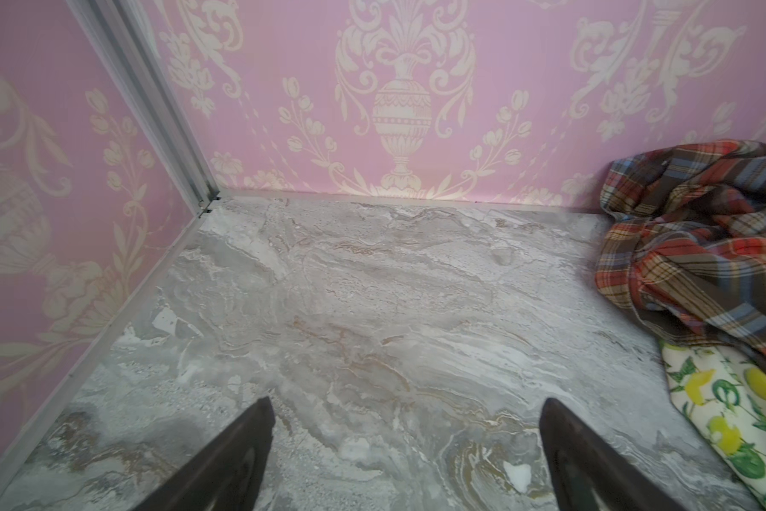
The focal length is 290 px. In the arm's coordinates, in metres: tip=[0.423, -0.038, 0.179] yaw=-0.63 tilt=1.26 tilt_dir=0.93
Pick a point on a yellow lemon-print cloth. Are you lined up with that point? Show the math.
Yellow lemon-print cloth: at (740, 412)
Going straight down, the gripper lands at: (392, 498)
Error right in the image ≈ 0.281 m
Error up in the image ≈ 0.046 m
Image right, in the arm's axes = (cos(yaw), sin(yaw)) = (cos(-0.63), sin(-0.63)) = (0.808, -0.589)
Image up, in the arm's axes = (-sin(yaw), cos(yaw)) = (0.589, 0.808)
Move = error right × image right + error up × image up = 0.281 × (0.808, -0.589) + 0.046 × (0.589, 0.808) = (0.254, -0.128) m
Target = tip + move = (0.423, -0.038) + (0.254, -0.128) = (0.677, -0.166) m
Distance to move = √(0.254² + (-0.128)²) = 0.284 m
Lined up (within 0.02 m)? 0.284 ≥ 0.02, so no
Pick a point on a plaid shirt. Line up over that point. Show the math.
Plaid shirt: at (709, 262)
Going straight down, the gripper lands at: (392, 498)
Error right in the image ≈ 0.287 m
Error up in the image ≈ 0.148 m
Image right, in the arm's axes = (cos(yaw), sin(yaw)) = (cos(-0.63), sin(-0.63)) = (0.808, -0.589)
Image up, in the arm's axes = (-sin(yaw), cos(yaw)) = (0.589, 0.808)
Move = error right × image right + error up × image up = 0.287 × (0.808, -0.589) + 0.148 × (0.589, 0.808) = (0.319, -0.049) m
Target = tip + move = (0.423, -0.038) + (0.319, -0.049) = (0.742, -0.087) m
Distance to move = √(0.319² + (-0.049)²) = 0.323 m
Lined up already (within 0.02 m)? 0.323 ≥ 0.02, so no
